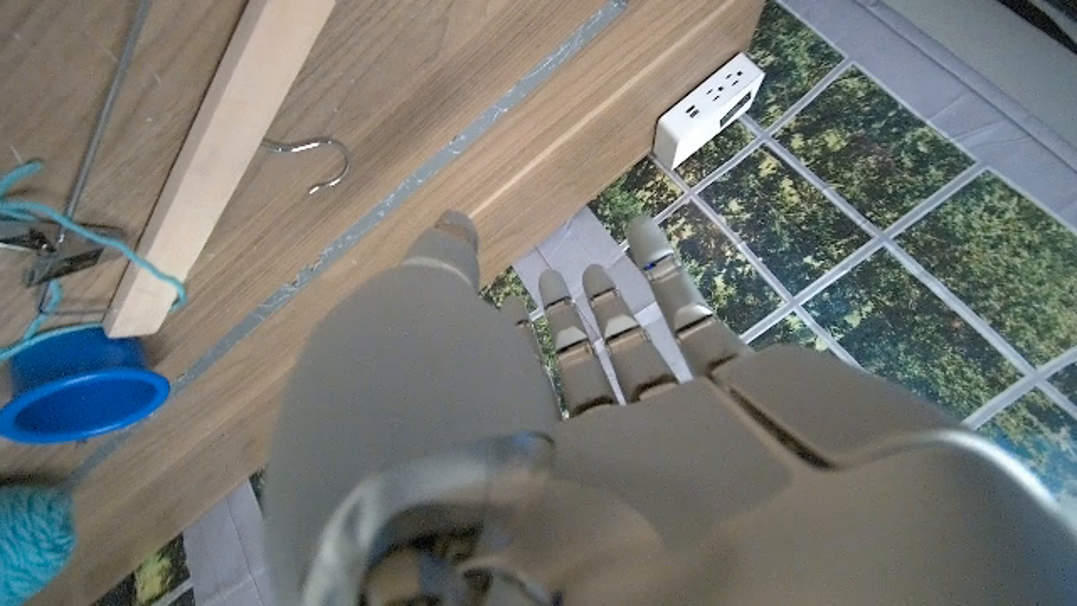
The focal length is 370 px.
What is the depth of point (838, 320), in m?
0.477
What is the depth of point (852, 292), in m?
0.479
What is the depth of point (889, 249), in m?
0.476
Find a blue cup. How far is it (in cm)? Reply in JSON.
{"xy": [91, 362], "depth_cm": 25.9}
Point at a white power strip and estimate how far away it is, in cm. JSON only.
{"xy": [719, 100], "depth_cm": 50.1}
